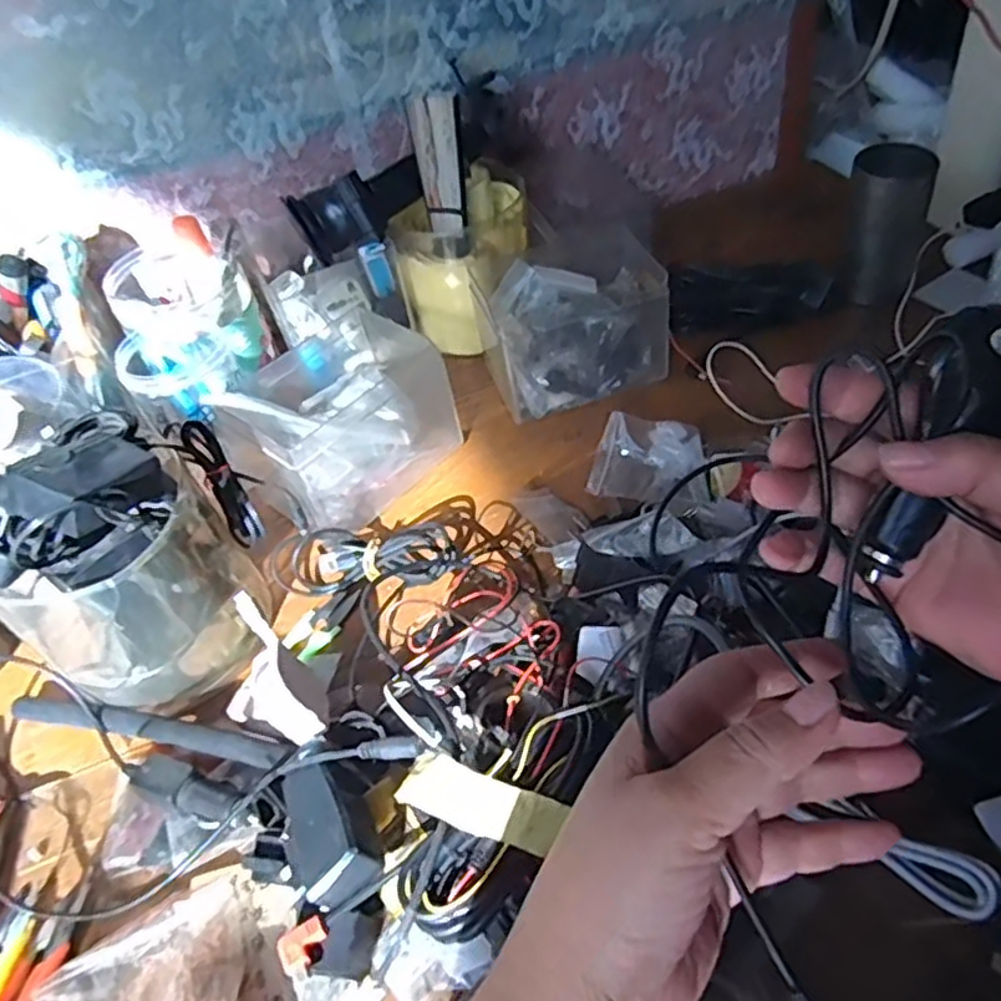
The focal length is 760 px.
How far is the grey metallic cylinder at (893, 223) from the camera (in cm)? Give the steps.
Endpoints: (900, 142), (868, 306)
Real size ≈ 14.2 cm
Size in pixels = √((900 − 868)² + (306 − 142)²) = 167 px
Depth = focal length × real size / size in pixels = 760 × 14.2 / 167 = 64.6 cm
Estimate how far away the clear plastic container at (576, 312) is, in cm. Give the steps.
Endpoints: (575, 228), (573, 408)
Real size ≈ 14.6 cm
Size in pixels = √((575 − 573)² + (408 − 228)²) = 180 px
Depth = focal length × real size / size in pixels = 760 × 14.6 / 180 = 61.6 cm
